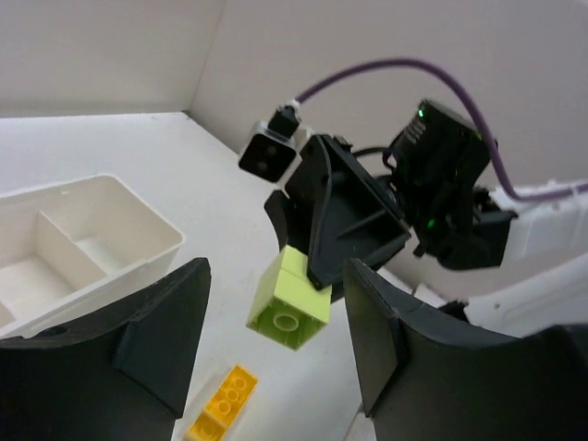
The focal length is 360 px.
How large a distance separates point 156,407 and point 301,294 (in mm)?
99

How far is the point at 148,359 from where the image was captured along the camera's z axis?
8.4 centimetres

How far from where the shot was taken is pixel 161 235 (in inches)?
16.84

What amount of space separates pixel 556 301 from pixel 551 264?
336mm

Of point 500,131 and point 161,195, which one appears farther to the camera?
point 500,131

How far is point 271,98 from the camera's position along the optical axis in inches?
32.68

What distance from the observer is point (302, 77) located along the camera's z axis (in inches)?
30.63

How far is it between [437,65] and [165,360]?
0.709m

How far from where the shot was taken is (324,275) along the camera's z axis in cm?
19.1

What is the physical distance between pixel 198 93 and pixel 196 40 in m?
0.141

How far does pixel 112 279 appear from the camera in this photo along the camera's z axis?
0.327 m

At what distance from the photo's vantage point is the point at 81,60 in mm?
646

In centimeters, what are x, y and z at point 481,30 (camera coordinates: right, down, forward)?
(31.9, -32.5, 61.4)

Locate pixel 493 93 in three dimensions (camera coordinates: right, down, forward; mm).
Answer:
(350, -222, 632)

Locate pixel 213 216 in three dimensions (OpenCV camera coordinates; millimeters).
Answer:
(-139, -6, 625)

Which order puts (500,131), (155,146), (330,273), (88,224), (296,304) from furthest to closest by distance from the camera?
(155,146) → (500,131) → (88,224) → (330,273) → (296,304)

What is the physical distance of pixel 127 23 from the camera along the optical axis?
667mm

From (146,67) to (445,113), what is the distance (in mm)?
688

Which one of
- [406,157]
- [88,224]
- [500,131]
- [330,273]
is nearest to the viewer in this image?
[330,273]

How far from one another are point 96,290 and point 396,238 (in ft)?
0.846

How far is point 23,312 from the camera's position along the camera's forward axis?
353mm

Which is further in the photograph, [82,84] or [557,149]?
[82,84]

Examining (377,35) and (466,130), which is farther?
(377,35)
